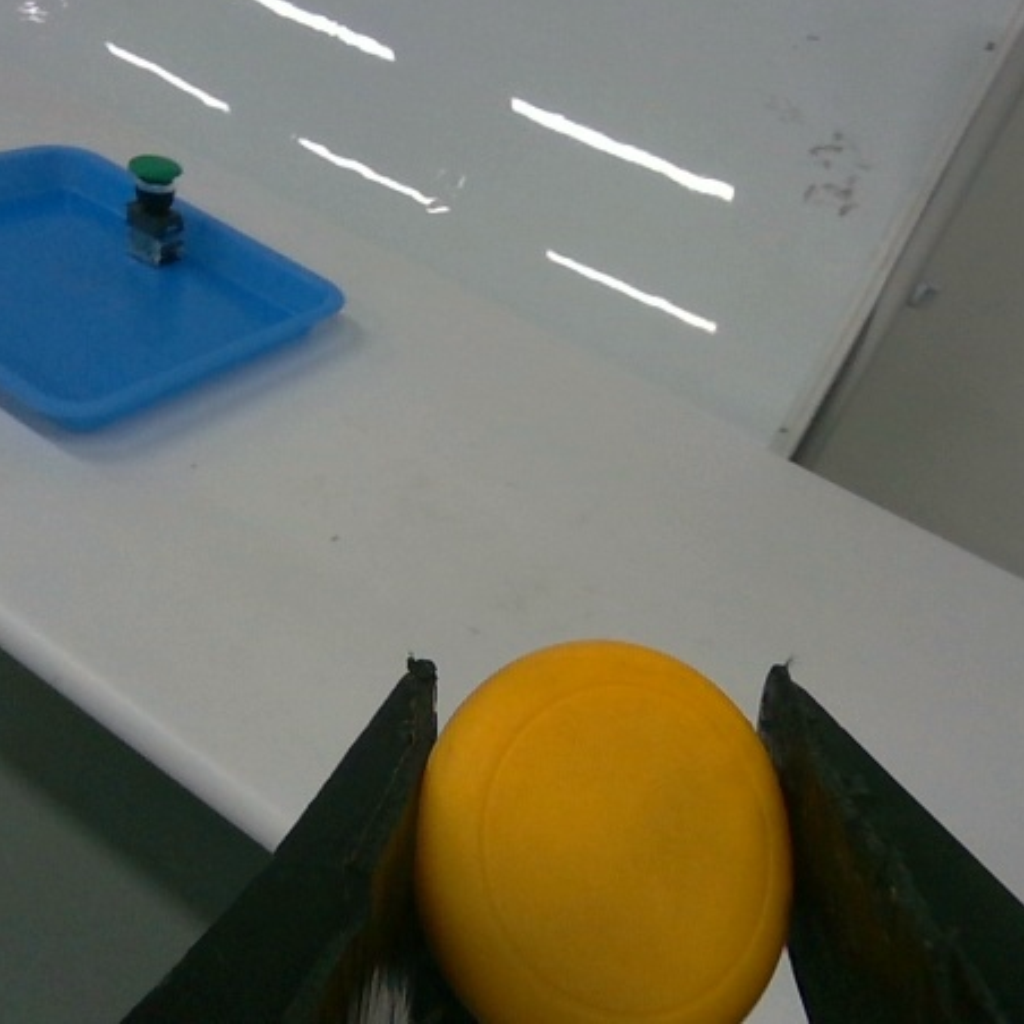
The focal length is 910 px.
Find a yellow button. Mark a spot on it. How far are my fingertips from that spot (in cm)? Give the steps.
Where the fingertips would meet: pixel (588, 709), depth ≈ 10.1 cm
Yellow button: pixel (606, 841), depth ≈ 8.1 cm
Forward = object depth - fingertip depth = 8.1 - 10.1 = -2.0 cm
Right of the fingertips ≈ 0.0 cm
Down from the fingertips ≈ 0.7 cm
Straight-line distance = sqrt(forward^2 + right^2 + down^2) = sqrt((-2.0)^2 + 0.0^2 + 0.7^2) = 2.1 cm
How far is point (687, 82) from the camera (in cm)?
73.4
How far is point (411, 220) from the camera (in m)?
0.84
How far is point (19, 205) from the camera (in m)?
0.74
